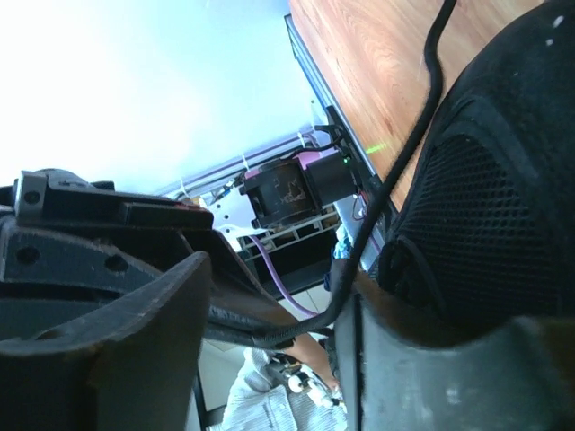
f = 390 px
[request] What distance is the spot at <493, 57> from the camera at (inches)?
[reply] 2.8in
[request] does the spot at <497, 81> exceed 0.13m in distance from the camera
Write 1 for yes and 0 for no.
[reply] 0
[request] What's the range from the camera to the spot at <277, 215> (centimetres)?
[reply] 48.9cm
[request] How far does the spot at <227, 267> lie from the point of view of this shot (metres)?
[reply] 0.203m
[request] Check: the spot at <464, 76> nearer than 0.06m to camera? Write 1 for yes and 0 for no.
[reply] 0
